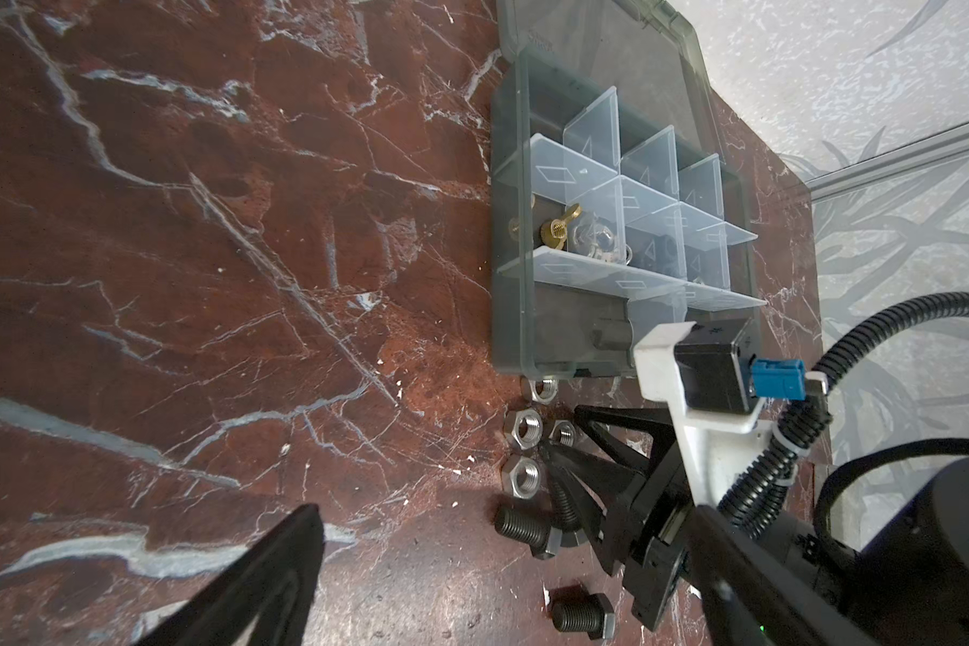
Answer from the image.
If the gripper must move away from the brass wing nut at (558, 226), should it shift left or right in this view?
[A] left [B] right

[A] left

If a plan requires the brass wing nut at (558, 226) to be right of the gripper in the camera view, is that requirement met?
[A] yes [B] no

[A] yes

